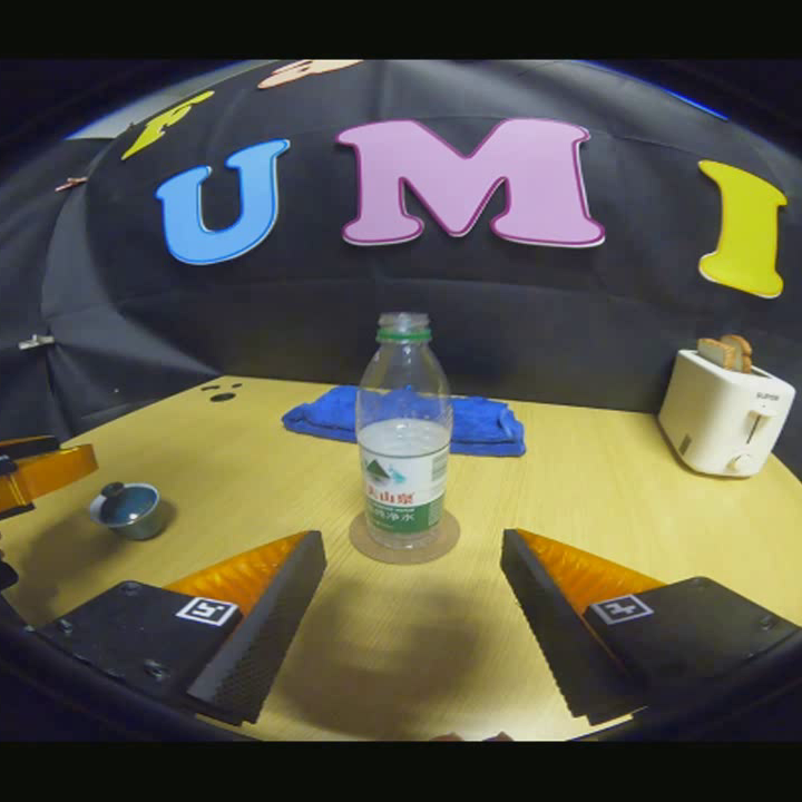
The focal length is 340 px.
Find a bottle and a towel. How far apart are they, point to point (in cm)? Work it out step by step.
Bottle: at (403, 393), depth ≈ 20.1 cm
Towel: at (487, 432), depth ≈ 43.7 cm
Offset in the image plane ≈ 10.8 cm
Depth offset = 43.7 - 20.1 = 23.6 cm
Distance = √(offset in the image plane² + depth offset²) = √(10.8² + 23.6²) = 26.0 cm
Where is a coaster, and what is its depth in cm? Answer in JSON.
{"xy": [428, 549], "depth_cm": 26.1}
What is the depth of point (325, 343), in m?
0.599
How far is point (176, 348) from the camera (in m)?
0.568
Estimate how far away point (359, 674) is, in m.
0.145
